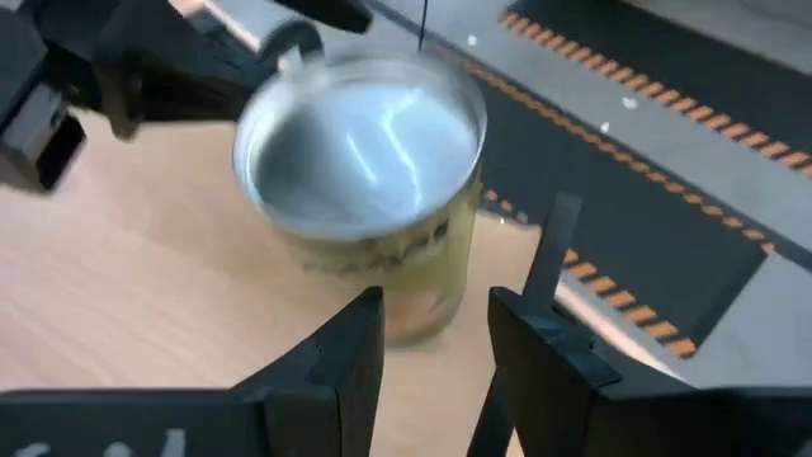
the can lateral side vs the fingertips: left
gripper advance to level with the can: 3.0 centimetres
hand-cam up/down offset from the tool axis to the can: 4.2 centimetres up
